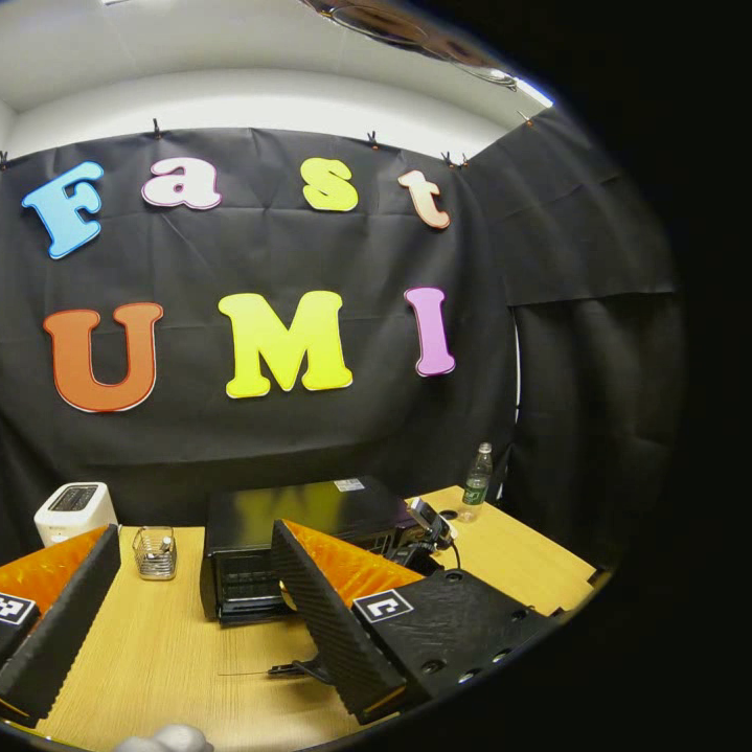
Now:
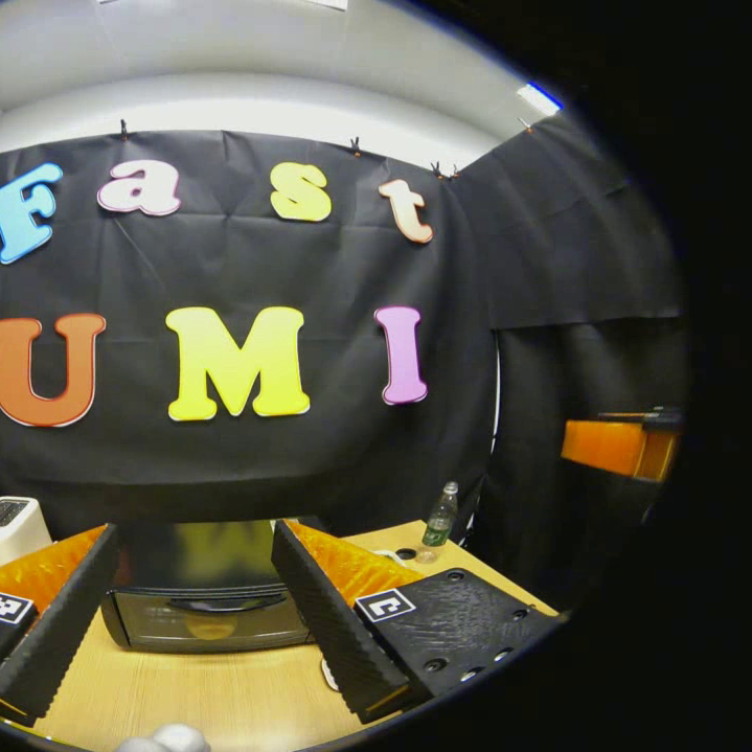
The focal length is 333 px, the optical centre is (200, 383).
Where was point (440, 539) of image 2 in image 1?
[479, 498]
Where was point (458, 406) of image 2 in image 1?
[484, 376]
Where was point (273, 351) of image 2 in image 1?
[317, 331]
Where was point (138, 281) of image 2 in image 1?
[189, 271]
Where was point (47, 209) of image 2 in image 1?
[93, 206]
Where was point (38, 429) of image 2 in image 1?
[100, 415]
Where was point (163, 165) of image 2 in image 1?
[200, 162]
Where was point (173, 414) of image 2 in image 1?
[230, 393]
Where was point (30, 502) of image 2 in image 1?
[99, 486]
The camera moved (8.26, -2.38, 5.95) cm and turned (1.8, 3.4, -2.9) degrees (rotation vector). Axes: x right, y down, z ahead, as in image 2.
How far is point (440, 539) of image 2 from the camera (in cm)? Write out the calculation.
Same point in image 1: (479, 498)
Lens distortion: too large to triangulate
Estimated depth ≈ 43.7 cm
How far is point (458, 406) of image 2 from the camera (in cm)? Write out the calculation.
Same point in image 1: (484, 376)
Lens distortion: too large to triangulate
Estimated depth ≈ 69.9 cm
